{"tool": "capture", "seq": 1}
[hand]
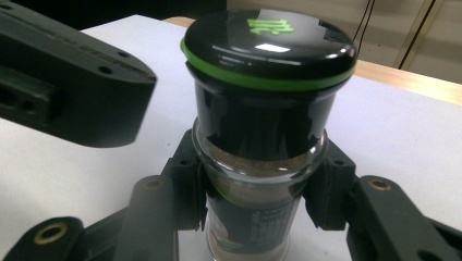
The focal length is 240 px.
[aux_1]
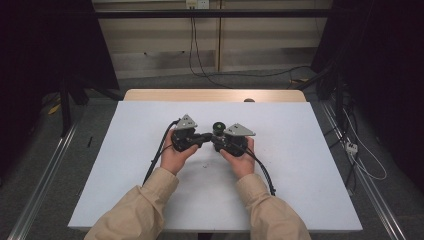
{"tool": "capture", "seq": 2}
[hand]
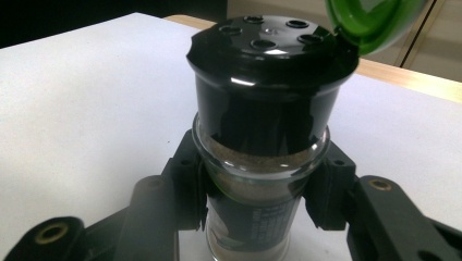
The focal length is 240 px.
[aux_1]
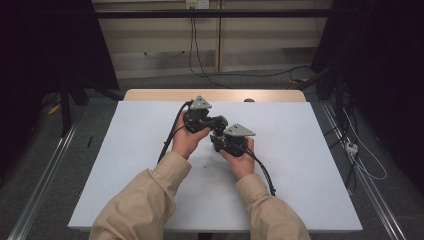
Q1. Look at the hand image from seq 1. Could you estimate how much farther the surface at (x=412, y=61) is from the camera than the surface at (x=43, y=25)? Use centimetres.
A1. Around 106.4 cm.

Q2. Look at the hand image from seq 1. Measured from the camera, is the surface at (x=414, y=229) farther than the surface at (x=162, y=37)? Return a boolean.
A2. False

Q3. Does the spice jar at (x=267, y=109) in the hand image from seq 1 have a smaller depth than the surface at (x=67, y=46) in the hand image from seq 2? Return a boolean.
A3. True

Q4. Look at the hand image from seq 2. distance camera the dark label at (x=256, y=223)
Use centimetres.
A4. Around 6.8 cm.

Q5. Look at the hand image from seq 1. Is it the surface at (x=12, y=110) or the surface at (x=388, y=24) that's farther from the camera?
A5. The surface at (x=388, y=24).

